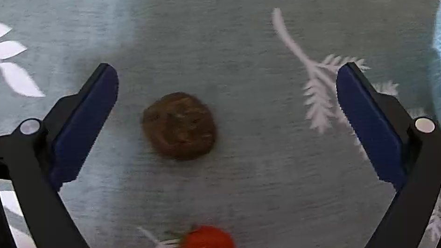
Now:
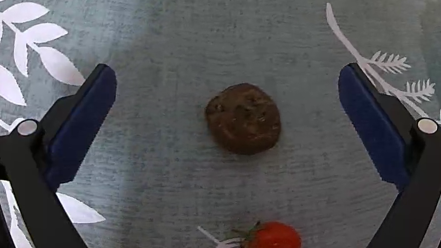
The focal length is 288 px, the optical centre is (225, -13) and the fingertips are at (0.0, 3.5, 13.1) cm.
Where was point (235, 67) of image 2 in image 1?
[177, 77]
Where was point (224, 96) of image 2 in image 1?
[157, 105]
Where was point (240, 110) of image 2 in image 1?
[172, 118]
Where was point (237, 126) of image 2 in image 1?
[169, 134]
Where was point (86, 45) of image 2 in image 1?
[41, 60]
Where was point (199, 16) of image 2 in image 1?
[143, 28]
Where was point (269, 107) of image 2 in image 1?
[202, 115]
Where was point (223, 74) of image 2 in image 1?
[164, 84]
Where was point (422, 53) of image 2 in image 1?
[384, 53]
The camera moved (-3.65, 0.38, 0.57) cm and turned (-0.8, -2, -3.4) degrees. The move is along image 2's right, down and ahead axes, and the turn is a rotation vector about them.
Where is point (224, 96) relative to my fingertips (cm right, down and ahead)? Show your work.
Match in image 1: (157, 105)
Lens distortion: too large to triangulate
Estimated depth ≈ 14.9 cm
Right of the camera ≈ 0.0 cm
Down from the camera ≈ 5.9 cm
From the fingertips = (right, down, depth) - fingertips = (0.0, 5.9, 14.9) - (0.0, 3.5, 13.1) = (0.0, 2.4, 1.8) cm
Is that point where the fingertips would close? no
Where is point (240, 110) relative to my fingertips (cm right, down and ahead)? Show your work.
Match in image 1: (172, 118)
Lens distortion: too large to triangulate
Estimated depth ≈ 14.1 cm
Right of the camera ≈ 0.8 cm
Down from the camera ≈ 6.4 cm
From the fingertips = (right, down, depth) - fingertips = (0.8, 6.4, 14.1) - (0.0, 3.5, 13.1) = (0.8, 2.9, 1.0) cm
Is that point where the fingertips would close? no
